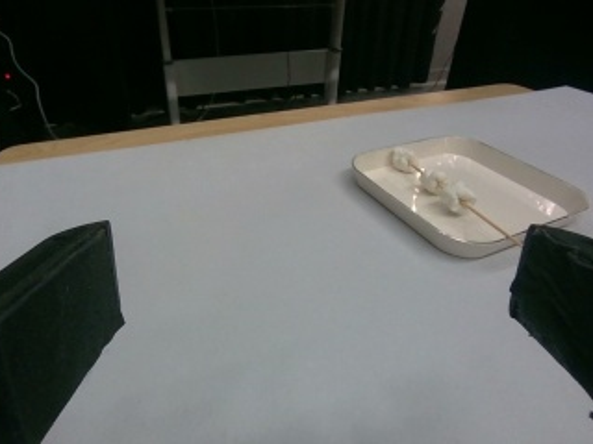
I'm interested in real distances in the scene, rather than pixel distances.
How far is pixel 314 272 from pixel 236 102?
2.005 meters

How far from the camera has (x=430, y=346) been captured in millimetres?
224

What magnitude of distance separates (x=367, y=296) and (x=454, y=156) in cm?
23.2

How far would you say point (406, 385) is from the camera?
0.666 ft

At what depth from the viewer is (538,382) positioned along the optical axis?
209mm

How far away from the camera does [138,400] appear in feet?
0.614

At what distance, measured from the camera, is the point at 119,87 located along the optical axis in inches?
62.65

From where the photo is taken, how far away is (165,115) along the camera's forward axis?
1.823 meters

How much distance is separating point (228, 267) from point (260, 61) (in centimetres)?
166.8

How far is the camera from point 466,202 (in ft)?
1.105

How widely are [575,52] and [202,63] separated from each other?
1.285 m

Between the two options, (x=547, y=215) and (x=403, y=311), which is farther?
(x=547, y=215)

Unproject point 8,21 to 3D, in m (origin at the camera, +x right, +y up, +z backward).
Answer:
(-1.059, 0.739, -1.414)

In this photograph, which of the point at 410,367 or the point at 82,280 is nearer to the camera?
the point at 82,280

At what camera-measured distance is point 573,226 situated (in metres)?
0.327

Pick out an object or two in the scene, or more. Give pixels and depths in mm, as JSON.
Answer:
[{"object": "tray", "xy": [534, 185], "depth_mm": 362}, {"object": "wooden skewer", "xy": [488, 221], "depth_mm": 321}]

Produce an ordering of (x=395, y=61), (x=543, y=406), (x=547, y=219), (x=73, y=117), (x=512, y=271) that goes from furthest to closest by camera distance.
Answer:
(x=395, y=61)
(x=73, y=117)
(x=547, y=219)
(x=512, y=271)
(x=543, y=406)

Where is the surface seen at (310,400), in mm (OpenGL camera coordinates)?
(6, -86, -194)
